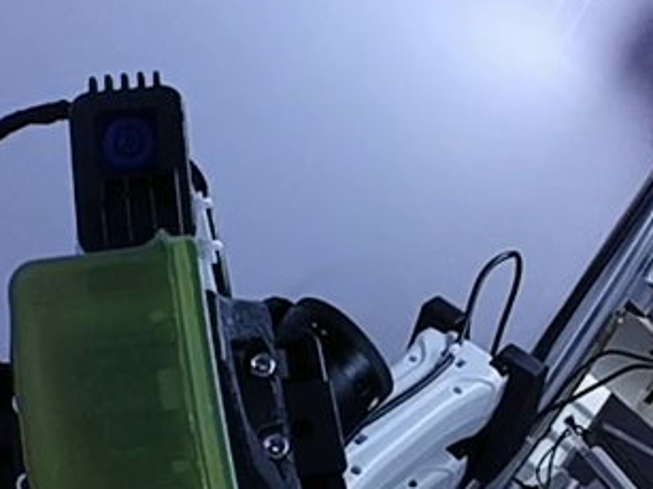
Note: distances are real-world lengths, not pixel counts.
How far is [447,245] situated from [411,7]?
212mm

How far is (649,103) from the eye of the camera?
720 mm

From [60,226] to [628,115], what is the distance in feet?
1.792

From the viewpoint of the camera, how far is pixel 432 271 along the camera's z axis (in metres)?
0.667

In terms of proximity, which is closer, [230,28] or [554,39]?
[230,28]

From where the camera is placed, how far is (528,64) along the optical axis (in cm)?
66.4

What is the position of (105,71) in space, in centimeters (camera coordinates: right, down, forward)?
(-16.8, -13.0, 54.3)

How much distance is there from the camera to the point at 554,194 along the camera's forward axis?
0.698m

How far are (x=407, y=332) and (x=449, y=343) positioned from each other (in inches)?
8.39

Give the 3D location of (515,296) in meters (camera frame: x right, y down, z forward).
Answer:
(0.177, 0.050, 0.692)

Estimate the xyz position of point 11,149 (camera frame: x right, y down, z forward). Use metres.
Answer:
(-0.237, -0.069, 0.530)

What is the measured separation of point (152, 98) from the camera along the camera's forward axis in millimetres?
215

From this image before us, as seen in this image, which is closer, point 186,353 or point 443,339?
point 186,353

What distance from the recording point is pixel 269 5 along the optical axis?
0.576m

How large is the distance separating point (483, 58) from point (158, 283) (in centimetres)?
60.6

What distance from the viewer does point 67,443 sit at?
0.084 meters

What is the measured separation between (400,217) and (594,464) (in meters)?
0.298

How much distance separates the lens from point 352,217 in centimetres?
63.3

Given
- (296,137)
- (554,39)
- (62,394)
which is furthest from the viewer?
(554,39)

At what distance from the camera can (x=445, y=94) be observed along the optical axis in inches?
25.22

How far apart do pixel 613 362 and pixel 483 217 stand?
0.667ft

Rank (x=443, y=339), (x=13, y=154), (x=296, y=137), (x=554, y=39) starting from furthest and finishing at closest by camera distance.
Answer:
1. (x=554, y=39)
2. (x=296, y=137)
3. (x=13, y=154)
4. (x=443, y=339)

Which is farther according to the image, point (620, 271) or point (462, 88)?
point (620, 271)
